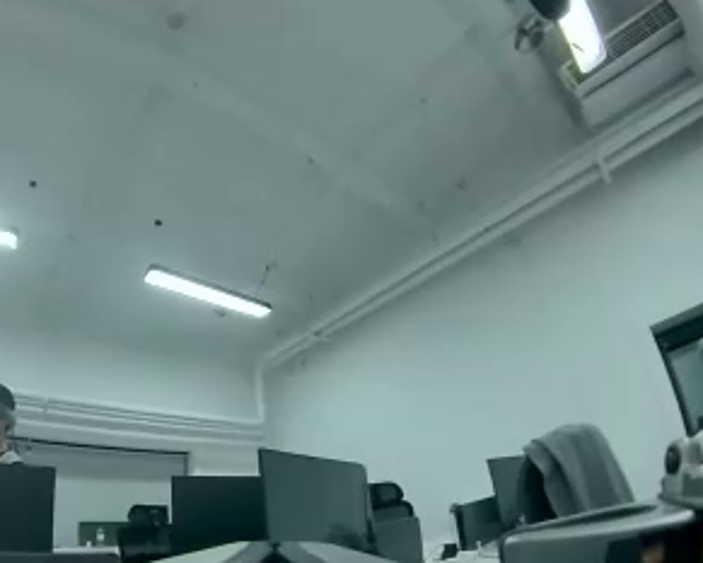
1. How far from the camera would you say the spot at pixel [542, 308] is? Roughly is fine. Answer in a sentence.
From where the picture was taken, the spot at pixel [542, 308] is about 269 cm away.
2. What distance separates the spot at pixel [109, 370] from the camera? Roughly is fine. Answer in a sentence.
Seen from the camera, the spot at pixel [109, 370] lies at a depth of 311 cm.
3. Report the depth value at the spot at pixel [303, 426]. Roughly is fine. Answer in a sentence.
The spot at pixel [303, 426] lies at roughly 362 cm from the camera.
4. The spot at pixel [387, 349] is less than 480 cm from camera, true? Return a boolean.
true
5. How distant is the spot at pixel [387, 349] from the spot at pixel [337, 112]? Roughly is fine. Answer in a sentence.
The distance separating the spot at pixel [337, 112] and the spot at pixel [387, 349] is roughly 203 cm.
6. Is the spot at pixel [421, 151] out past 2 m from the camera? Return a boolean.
true
